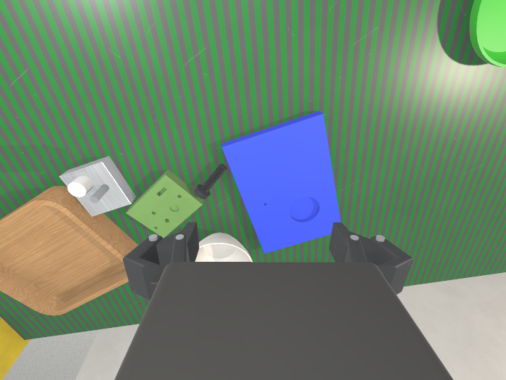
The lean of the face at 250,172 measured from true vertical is 90°.
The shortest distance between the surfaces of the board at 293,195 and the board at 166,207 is 5.7 cm.
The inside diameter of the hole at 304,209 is 4.7 cm.
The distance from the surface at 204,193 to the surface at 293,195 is 13.0 cm.
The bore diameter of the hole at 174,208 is 1.3 cm.
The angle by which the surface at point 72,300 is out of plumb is 1°.
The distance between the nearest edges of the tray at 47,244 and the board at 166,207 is 4.2 cm.
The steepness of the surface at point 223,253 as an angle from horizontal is 1°.
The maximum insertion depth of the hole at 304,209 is 0.7 cm.
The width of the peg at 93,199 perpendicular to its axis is 1.0 cm.
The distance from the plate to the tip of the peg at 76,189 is 1.9 cm.
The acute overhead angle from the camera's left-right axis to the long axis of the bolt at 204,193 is 50°.
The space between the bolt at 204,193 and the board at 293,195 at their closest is 0.5 cm.
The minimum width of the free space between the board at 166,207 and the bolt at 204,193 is 0.6 cm.
